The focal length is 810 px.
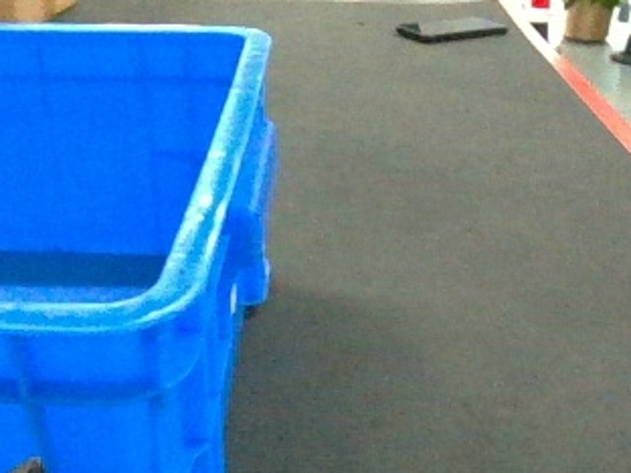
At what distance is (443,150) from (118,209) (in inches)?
15.66

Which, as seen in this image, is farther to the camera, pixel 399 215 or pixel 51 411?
pixel 399 215

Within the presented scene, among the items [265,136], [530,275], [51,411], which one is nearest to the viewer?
[51,411]

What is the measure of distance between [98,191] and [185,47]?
0.383 ft

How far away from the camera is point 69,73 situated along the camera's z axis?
0.52m

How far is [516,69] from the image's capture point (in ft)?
3.64

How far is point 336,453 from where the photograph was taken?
0.42 meters

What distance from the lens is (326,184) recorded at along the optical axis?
0.76 meters

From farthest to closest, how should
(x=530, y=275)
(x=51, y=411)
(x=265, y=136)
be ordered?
(x=530, y=275), (x=265, y=136), (x=51, y=411)

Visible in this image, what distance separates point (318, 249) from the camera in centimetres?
63.4

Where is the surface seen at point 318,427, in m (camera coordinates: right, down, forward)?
(0.001, 0.105, 0.440)

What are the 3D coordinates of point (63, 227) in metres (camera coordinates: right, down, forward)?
(-0.175, -0.006, 0.566)

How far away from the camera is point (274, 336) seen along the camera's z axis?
0.52m

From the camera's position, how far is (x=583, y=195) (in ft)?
2.46

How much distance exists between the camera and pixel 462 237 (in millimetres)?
663

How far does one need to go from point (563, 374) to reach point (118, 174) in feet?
1.03

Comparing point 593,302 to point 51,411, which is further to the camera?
point 593,302

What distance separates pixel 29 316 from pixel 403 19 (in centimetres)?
122.0

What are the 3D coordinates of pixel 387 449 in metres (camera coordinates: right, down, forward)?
(0.038, 0.113, 0.424)

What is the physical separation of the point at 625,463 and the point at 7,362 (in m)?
0.32

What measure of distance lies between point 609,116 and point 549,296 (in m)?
0.44

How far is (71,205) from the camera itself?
0.56 m

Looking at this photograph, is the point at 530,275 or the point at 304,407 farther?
the point at 530,275
